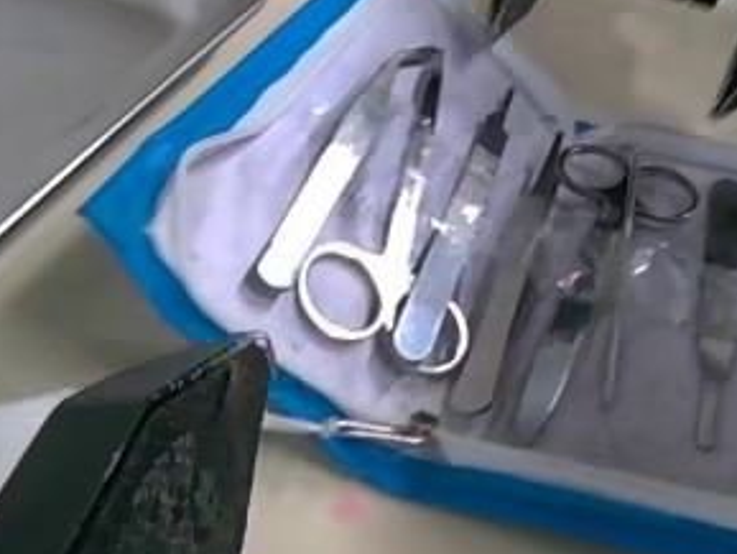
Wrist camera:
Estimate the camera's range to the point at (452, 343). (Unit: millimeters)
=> 247
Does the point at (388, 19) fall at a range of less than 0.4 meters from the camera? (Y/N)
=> Y.
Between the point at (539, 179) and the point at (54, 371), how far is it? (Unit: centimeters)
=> 14.8
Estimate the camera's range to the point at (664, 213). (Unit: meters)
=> 0.296
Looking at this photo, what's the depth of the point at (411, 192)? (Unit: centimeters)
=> 27.2
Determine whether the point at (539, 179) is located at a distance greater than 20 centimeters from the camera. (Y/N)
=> Y.
